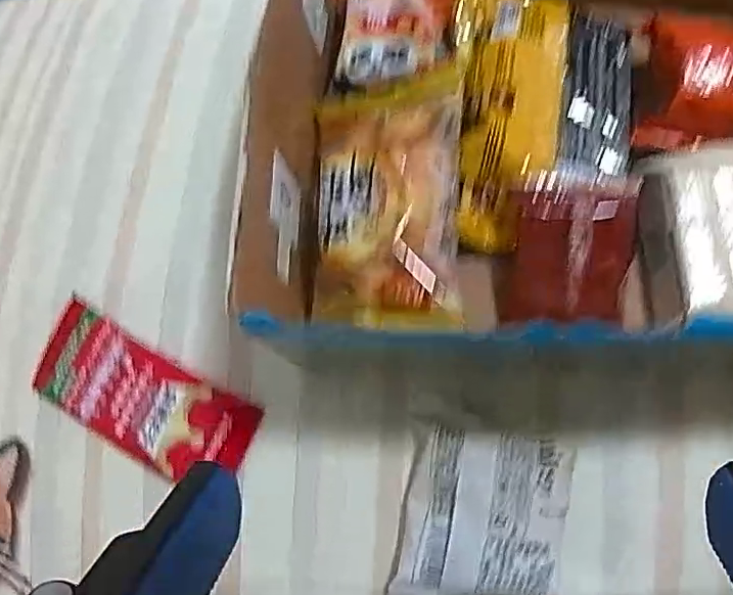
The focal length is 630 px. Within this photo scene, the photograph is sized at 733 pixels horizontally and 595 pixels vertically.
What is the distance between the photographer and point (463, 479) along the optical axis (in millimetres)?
295

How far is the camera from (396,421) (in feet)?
1.008

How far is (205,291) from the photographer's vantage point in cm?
34.0

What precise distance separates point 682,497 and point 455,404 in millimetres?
127

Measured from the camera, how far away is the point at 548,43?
31.5cm

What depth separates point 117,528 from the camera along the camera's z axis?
0.312 metres

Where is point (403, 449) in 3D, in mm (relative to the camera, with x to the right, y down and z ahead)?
(17, 75, 303)

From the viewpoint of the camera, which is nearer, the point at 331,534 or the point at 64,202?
the point at 331,534

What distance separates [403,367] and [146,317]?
147 mm

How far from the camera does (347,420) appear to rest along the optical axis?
0.311m

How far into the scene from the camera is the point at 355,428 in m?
0.309

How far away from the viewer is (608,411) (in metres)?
0.294

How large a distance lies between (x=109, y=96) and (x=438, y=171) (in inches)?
9.79

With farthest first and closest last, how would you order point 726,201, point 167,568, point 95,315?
point 95,315 → point 726,201 → point 167,568

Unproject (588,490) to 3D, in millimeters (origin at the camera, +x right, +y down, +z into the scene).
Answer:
(107, 96, 286)

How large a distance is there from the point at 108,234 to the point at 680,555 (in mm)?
366

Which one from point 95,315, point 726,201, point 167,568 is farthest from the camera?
point 95,315

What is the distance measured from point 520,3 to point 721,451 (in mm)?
274

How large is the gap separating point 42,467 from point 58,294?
10.3 centimetres

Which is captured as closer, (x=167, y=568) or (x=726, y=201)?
(x=167, y=568)

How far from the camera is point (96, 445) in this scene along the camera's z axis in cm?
32.6

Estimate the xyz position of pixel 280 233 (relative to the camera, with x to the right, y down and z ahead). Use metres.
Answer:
(-0.037, -0.027, 0.266)

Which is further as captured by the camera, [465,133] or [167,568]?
[465,133]
